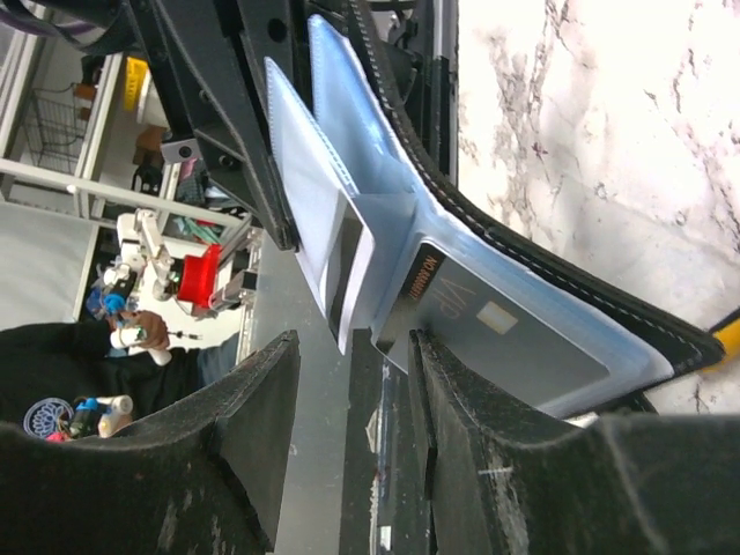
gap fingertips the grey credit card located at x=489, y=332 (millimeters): 44
